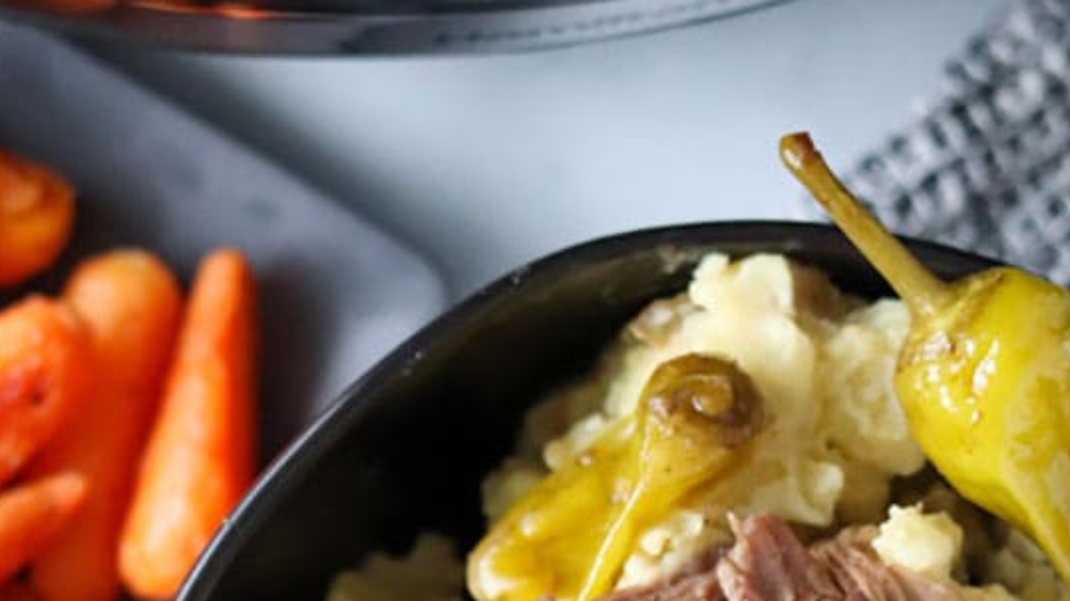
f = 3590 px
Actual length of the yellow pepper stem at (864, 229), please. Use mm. Roughly 29mm
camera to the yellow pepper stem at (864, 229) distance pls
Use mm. Roughly 440mm
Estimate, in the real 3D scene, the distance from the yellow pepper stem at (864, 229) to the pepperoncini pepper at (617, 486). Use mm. Roughly 44mm
